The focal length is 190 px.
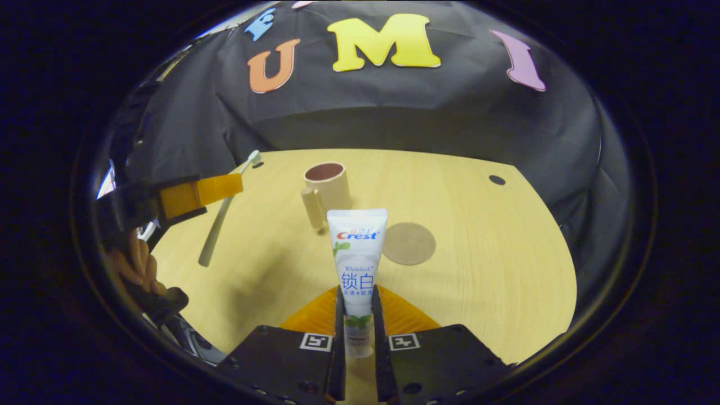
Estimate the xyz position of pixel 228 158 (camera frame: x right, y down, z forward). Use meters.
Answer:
(-0.787, -0.331, 0.816)

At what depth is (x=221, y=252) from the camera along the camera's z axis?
0.283 m

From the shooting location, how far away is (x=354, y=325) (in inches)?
4.49

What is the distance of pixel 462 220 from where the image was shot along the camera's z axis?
308 millimetres

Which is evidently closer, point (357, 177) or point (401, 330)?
point (401, 330)

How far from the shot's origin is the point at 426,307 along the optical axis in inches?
7.57

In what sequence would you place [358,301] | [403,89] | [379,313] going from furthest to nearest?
[403,89], [358,301], [379,313]

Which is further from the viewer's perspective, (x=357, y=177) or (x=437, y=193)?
(x=357, y=177)

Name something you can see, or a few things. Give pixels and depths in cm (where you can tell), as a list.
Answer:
- toothbrush (225, 211)
- toothpaste (356, 255): 11.3 cm

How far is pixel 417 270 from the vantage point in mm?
240

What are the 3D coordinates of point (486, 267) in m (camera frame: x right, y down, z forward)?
(0.199, 0.108, 0.222)

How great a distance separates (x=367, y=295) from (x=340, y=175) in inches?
8.60

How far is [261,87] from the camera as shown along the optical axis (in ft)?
1.738

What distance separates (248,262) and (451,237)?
36.3 centimetres

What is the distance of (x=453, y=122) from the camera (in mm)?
449

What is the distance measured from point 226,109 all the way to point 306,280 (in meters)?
1.054

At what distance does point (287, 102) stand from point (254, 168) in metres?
0.322

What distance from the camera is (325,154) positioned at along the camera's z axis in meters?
0.606
